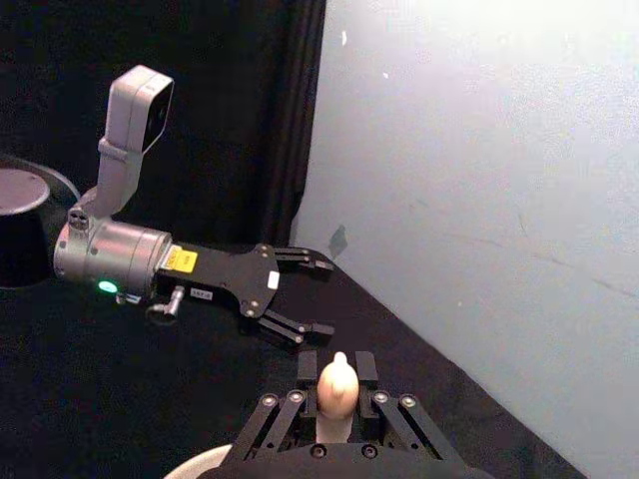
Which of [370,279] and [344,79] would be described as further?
[344,79]

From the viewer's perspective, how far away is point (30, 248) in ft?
0.96

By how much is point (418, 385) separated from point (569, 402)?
15.0 centimetres

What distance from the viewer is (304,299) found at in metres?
0.63

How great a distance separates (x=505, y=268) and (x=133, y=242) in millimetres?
397

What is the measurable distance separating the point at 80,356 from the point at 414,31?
2.097 feet

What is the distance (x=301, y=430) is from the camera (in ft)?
0.42

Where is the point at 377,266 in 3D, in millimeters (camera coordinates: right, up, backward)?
(105, -47, -683)

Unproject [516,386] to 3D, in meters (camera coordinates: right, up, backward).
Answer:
(0.225, -0.166, -0.440)

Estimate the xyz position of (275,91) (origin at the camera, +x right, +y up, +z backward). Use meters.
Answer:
(-0.099, 0.350, -0.924)

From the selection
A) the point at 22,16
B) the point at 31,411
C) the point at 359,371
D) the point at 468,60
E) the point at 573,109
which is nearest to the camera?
the point at 359,371

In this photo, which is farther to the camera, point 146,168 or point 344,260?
point 146,168

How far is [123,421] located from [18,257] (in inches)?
6.22

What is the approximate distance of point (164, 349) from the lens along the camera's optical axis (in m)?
0.44

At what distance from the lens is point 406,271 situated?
615mm

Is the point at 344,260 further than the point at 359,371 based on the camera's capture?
Yes

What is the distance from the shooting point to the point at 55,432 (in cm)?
30.8

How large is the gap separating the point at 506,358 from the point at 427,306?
0.14m

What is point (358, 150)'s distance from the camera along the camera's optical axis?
2.467ft

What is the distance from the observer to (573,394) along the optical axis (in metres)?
0.39

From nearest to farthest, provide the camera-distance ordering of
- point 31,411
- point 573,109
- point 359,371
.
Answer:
point 359,371, point 31,411, point 573,109

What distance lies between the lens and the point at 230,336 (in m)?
0.48

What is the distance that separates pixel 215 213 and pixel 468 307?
25.64 inches
